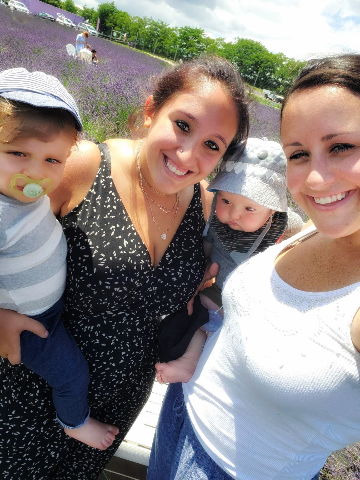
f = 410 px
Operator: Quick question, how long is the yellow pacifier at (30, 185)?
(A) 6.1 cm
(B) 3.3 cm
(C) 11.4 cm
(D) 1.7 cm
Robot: A
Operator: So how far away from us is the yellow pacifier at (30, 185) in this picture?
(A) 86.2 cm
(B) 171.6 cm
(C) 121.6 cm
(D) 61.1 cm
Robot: D
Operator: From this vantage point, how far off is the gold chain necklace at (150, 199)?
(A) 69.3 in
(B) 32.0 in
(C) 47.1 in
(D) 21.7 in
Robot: B
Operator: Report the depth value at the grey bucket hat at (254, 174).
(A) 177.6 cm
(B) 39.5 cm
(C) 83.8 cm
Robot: C
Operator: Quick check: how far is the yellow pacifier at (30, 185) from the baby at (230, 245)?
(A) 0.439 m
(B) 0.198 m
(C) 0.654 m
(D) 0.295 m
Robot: A
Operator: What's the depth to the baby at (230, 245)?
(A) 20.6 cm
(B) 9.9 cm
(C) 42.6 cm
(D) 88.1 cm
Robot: D
